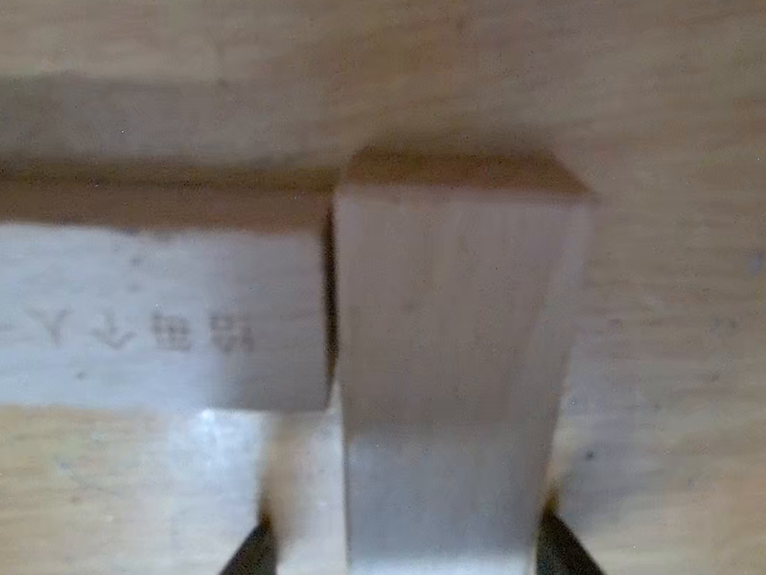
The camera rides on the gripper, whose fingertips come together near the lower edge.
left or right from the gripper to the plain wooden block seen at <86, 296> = left
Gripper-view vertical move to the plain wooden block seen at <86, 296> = up
